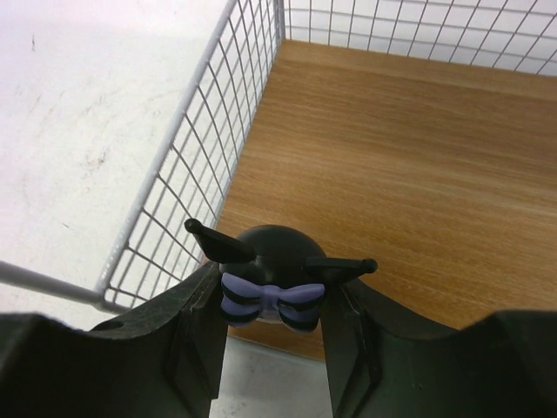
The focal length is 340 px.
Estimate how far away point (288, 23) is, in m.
0.233
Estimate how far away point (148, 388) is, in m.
0.060
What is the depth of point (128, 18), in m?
0.267
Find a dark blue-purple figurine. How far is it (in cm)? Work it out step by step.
Pixel: (279, 274)
Edge pixels: (274, 322), (282, 226)
Span in the image = √((282 − 274)² + (322 − 226)²) = 96 px
Actual span ≈ 3.3 cm
Depth = focal length × actual span / span in the image = 340 × 3.3 / 96 = 11.7 cm
